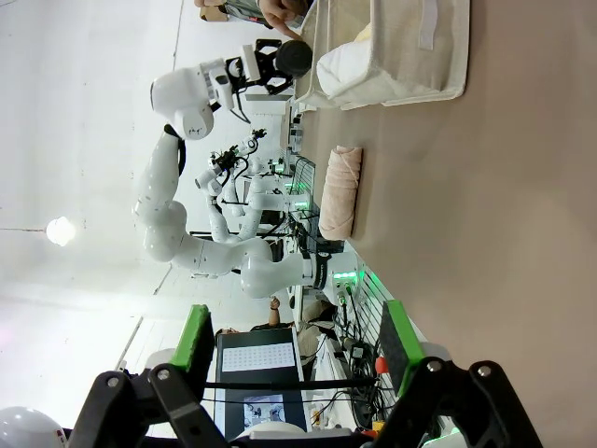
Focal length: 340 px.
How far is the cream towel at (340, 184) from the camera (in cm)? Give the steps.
True size ≈ 20.8 cm
Edges: (333, 239), (346, 147)
Size in pixels = √((346 − 333)² + (239 − 147)²) = 93 px
Distance from the camera = focal length × true size ÷ size in pixels = 340 × 20.8 ÷ 93 = 76.0 cm
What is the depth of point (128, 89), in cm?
418.1
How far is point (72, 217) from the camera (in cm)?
433.3
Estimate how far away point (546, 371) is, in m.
0.22
